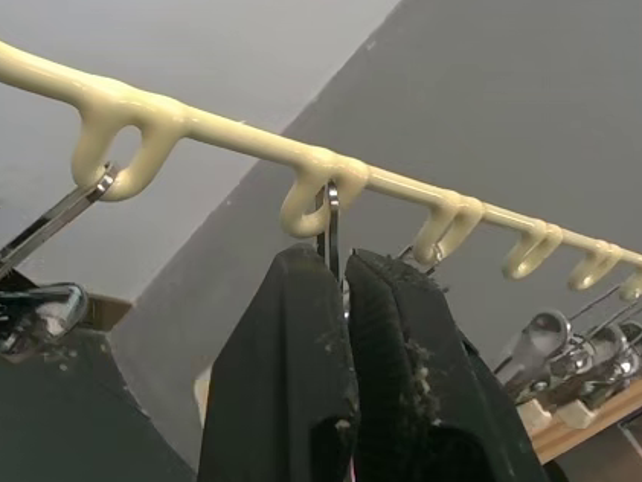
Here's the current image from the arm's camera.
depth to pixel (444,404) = 6.6 cm
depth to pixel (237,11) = 69.9 cm
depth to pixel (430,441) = 6.4 cm
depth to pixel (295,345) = 7.0 cm
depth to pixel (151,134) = 11.4 cm
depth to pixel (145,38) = 68.1 cm
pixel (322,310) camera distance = 7.5 cm
